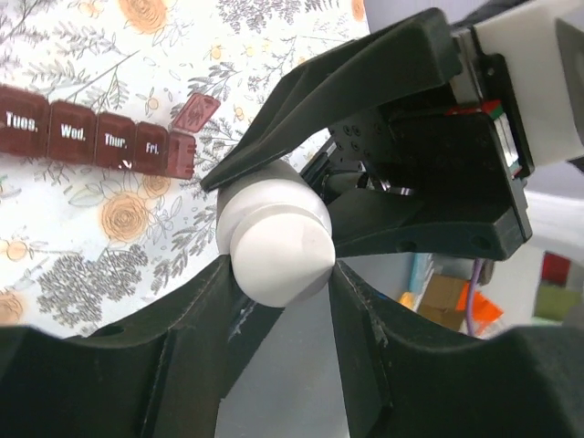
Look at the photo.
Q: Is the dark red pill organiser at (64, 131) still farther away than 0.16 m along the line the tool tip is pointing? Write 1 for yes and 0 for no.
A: 0
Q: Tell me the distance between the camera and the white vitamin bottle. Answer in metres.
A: about 0.129 m
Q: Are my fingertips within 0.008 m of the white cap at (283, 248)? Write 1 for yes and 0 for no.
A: 0
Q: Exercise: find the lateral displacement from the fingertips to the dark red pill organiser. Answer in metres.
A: left 0.143 m
